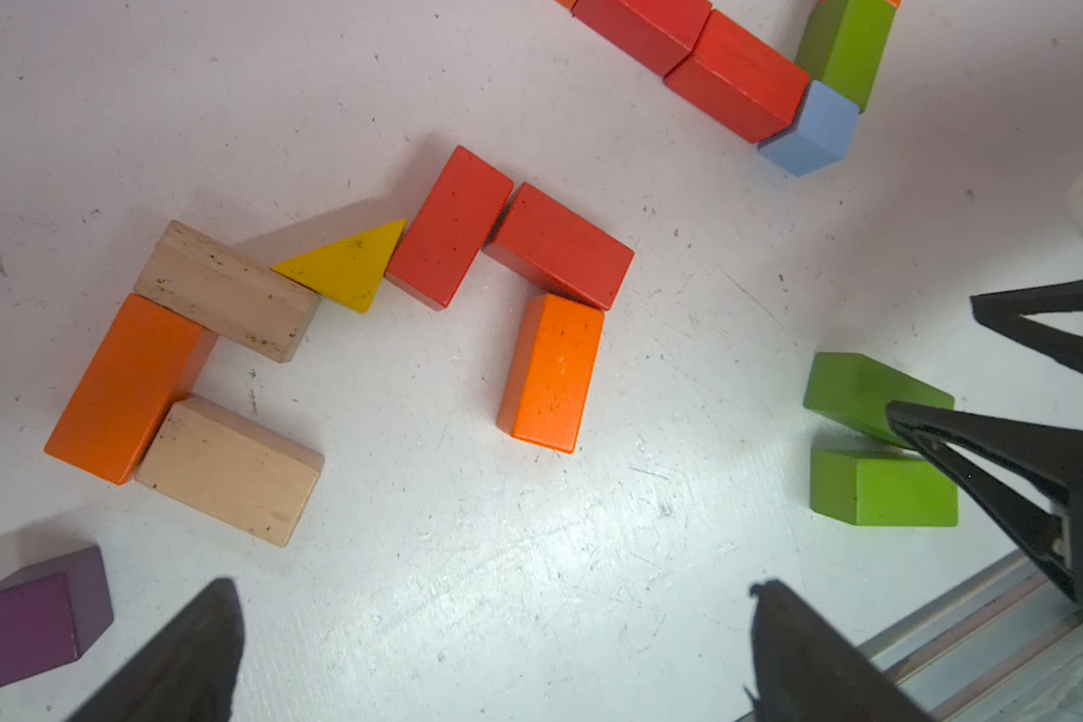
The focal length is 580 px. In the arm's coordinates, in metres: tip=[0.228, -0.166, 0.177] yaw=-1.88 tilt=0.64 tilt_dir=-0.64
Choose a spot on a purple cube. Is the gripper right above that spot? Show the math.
Purple cube: pixel (41, 614)
Where the gripper would land: (398, 461)
Offset right in the image ≈ -0.124 m
Offset up in the image ≈ -0.041 m
Image right, in the arm's axes = (cos(yaw), sin(yaw)) = (cos(-1.88), sin(-1.88)) = (-0.304, -0.953)
Image up, in the arm's axes = (-sin(yaw), cos(yaw)) = (0.953, -0.304)
Move = offset right × image right + offset up × image up = -0.124 × (-0.304, -0.953) + (-0.041) × (0.953, -0.304) = (-0.001, 0.131) m
Target = tip + move = (0.228, -0.166) + (-0.001, 0.131) = (0.227, -0.035) m
Distance to move = √((-0.001)² + 0.131²) = 0.131 m
Lined up (within 0.02 m)? 0.131 ≥ 0.02, so no
